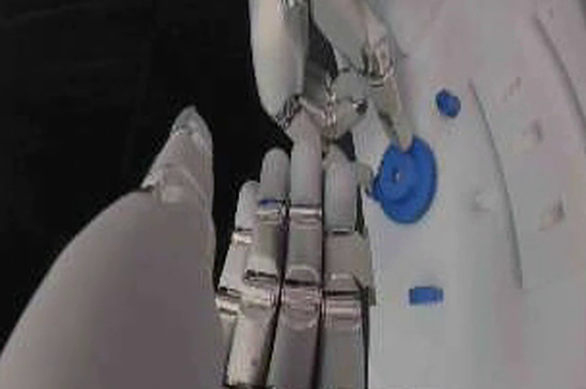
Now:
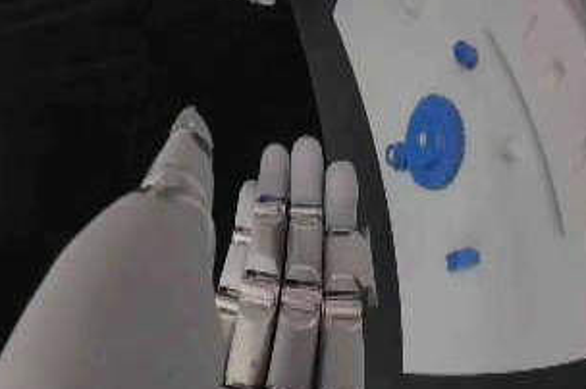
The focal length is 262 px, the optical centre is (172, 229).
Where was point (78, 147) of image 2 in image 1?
[76, 143]
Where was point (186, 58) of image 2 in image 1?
[186, 65]
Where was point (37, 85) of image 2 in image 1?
[39, 78]
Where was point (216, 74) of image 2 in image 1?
[215, 83]
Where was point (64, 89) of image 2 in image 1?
[66, 85]
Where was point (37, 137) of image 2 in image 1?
[37, 130]
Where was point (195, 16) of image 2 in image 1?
[198, 23]
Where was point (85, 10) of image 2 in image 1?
[91, 7]
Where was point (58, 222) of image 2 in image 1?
[54, 215]
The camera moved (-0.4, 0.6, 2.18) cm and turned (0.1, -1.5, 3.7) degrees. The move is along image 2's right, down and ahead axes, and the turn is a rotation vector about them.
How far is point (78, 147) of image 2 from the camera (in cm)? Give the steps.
Same point in image 1: (76, 143)
Lens distortion: too large to triangulate
Depth ~ 72.7 cm
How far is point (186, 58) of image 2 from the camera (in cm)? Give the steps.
Same point in image 1: (186, 65)
Lens distortion: too large to triangulate
Depth ~ 77.2 cm
